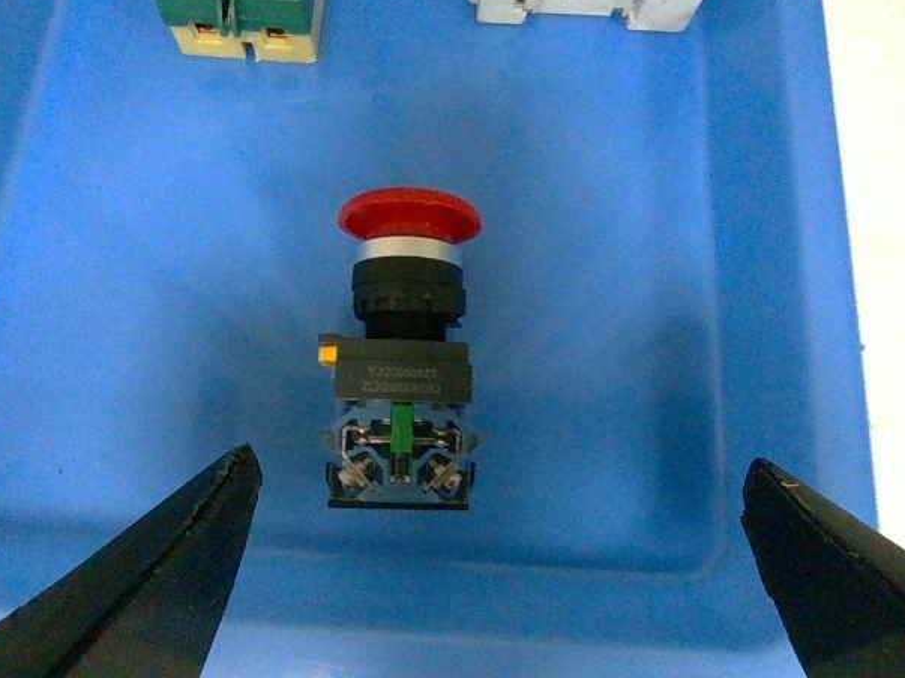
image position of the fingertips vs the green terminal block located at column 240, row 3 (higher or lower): Lower.
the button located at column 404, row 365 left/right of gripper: Left.
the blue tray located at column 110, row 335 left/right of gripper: Left.
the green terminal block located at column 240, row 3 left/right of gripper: Left.
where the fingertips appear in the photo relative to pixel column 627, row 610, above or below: Above.
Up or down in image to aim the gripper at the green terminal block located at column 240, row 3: Up.
